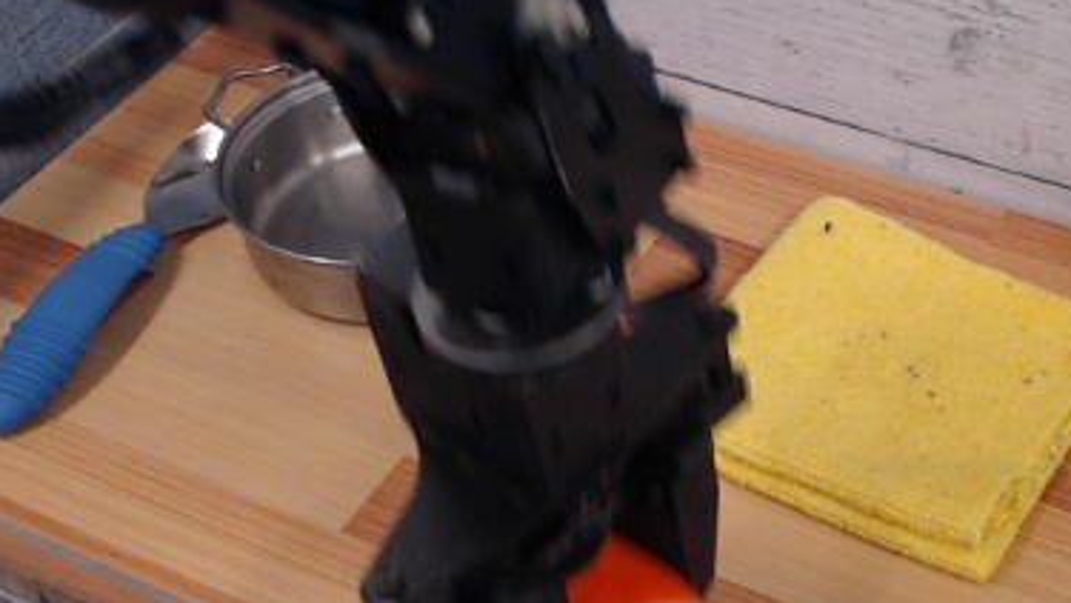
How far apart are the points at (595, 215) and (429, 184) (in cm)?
2.9
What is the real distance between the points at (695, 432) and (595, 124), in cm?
9.0
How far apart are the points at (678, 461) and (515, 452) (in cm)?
4.6
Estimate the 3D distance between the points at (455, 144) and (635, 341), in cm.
8.6
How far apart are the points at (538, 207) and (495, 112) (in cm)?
2.2
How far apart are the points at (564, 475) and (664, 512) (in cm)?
5.0
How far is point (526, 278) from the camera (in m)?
0.304
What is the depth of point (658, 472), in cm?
37.7
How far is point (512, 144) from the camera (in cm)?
29.6
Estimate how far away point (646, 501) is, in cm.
39.2
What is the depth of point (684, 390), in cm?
37.5
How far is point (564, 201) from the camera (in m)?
0.301
